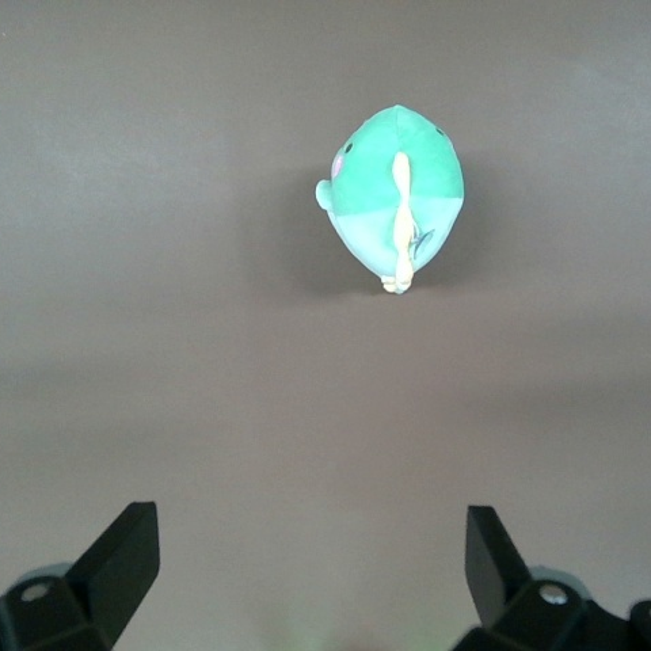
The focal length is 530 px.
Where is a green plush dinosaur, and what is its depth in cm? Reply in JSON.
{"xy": [398, 195], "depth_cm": 37.1}
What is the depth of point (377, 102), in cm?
53.3
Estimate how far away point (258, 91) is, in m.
0.53
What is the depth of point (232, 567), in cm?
64.2
